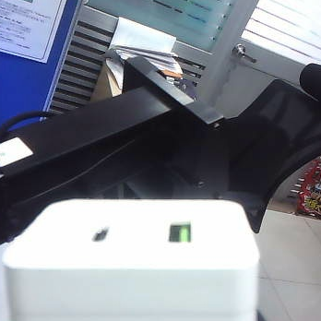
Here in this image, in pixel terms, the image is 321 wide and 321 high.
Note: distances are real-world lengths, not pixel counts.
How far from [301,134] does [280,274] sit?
87.8cm

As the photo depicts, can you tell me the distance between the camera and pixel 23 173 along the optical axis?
232mm

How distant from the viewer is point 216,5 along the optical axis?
1.871 metres

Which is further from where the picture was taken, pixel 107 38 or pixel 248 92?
pixel 248 92

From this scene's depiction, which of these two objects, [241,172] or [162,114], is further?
[241,172]

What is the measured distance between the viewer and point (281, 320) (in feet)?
5.901

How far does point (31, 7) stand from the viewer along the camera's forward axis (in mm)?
623

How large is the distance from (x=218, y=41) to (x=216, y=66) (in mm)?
121

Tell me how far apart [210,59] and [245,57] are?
18.0 cm

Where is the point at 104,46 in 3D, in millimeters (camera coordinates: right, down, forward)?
(-243, -498, 1825)

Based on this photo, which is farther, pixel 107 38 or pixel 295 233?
pixel 295 233

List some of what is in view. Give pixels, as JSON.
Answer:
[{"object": "green-tongued port", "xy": [179, 232]}]

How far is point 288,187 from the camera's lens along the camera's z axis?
2655mm

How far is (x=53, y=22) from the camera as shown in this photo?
64.3cm

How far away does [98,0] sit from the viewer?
1.756 metres

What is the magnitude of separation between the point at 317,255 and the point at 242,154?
1121 mm

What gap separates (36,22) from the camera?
0.637 meters

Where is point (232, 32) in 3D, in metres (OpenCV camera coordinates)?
(0.340, -0.609, 1.952)
